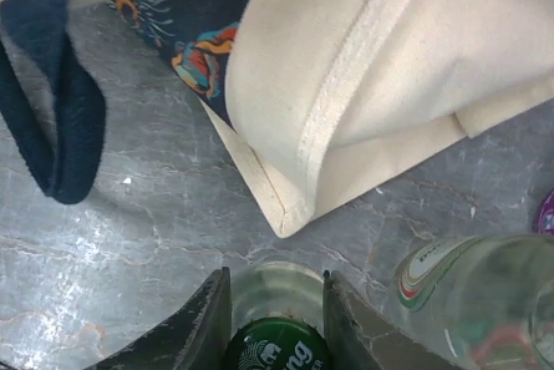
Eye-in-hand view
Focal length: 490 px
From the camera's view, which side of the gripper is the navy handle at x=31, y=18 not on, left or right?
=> right
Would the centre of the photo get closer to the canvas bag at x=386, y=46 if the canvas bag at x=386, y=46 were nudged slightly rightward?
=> no
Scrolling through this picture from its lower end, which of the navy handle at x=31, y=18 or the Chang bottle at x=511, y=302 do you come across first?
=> the Chang bottle
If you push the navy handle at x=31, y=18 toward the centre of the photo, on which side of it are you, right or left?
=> left
